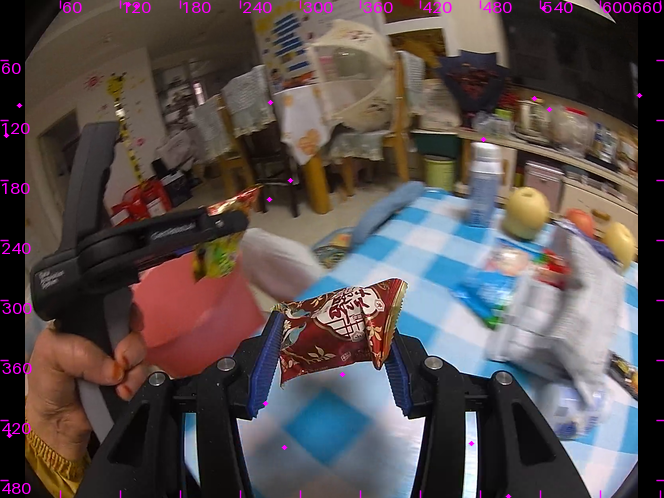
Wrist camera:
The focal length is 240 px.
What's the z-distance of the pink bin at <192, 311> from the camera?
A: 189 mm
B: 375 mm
B: 375 mm
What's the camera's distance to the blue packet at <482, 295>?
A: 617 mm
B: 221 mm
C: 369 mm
B: 221 mm
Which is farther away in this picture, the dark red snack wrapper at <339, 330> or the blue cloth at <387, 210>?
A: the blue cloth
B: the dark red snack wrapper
A: the blue cloth
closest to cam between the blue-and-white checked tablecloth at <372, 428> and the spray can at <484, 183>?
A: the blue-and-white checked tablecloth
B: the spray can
A: the blue-and-white checked tablecloth
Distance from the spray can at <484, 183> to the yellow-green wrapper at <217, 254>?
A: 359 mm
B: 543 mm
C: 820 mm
A: 359 mm
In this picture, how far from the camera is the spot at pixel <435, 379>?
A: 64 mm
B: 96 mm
A: 64 mm
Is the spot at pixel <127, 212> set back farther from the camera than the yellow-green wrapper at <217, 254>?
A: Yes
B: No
A: Yes
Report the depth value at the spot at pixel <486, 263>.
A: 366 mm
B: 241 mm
B: 241 mm
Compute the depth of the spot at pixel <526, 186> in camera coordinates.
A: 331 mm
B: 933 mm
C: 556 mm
B: 933 mm
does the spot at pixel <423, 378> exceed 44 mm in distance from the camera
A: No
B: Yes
B: Yes
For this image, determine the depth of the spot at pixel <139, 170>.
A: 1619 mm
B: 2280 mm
B: 2280 mm
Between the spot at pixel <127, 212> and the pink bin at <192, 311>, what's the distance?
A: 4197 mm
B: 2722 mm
B: 2722 mm
